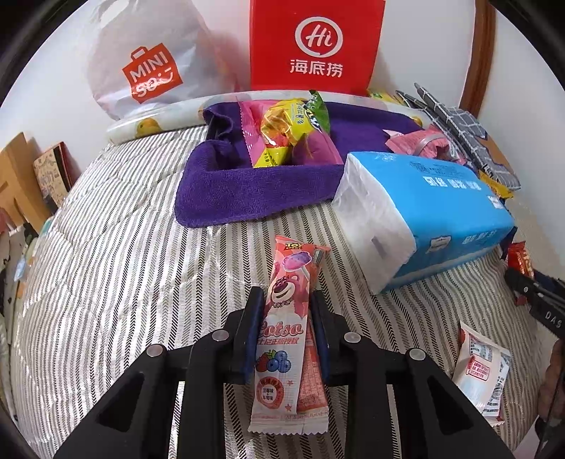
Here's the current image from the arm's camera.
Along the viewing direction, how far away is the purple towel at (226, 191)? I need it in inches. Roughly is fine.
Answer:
Approximately 6in.
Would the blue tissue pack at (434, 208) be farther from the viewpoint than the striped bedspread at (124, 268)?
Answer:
no
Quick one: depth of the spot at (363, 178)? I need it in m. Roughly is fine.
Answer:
The camera is 0.13m from the spot at (363, 178).
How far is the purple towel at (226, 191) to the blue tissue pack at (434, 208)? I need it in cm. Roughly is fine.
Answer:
I'd say 13cm.
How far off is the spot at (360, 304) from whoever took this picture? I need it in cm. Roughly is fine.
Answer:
It's 13cm away.
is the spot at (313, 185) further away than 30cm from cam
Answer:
no
